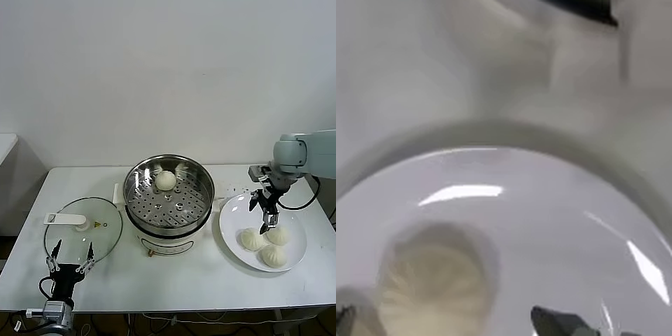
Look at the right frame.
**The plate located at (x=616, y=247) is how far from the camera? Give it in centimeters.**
34 centimeters

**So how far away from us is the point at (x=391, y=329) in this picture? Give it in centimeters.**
30 centimeters

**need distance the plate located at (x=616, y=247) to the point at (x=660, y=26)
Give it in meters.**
0.20 meters

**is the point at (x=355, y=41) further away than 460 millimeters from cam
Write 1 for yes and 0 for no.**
0

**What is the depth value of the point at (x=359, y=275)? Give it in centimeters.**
32 centimeters

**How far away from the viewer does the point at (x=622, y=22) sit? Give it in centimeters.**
18 centimeters

